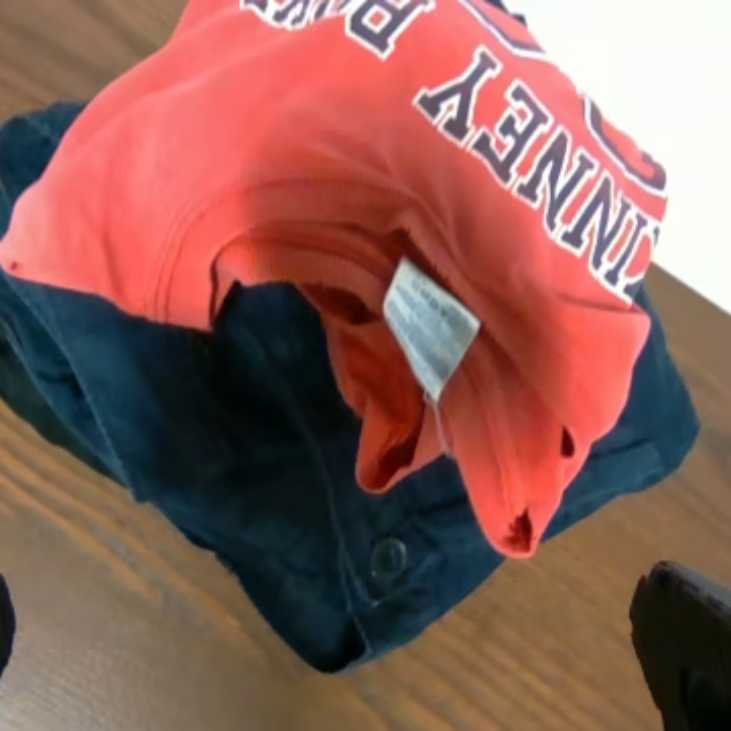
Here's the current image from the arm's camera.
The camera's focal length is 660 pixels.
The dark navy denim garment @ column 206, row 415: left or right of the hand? The dark navy denim garment @ column 206, row 415? left.
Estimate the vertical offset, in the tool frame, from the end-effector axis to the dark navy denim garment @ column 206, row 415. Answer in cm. You'd move 4.8 centimetres down.
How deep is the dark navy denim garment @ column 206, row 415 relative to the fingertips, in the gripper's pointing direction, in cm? Approx. 13.4 centimetres.
